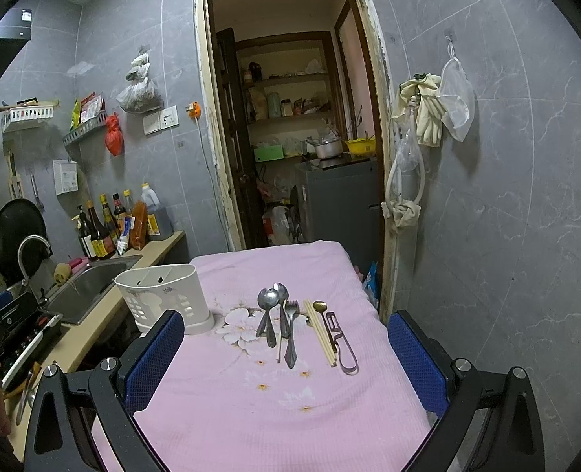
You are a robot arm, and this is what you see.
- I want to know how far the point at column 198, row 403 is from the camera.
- 27.3 cm
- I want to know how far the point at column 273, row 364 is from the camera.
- 34.0 cm
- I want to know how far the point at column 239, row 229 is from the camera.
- 106.3 cm
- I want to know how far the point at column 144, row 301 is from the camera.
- 38.4 cm
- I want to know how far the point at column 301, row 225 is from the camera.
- 197.8 cm
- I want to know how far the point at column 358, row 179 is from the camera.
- 133.5 cm
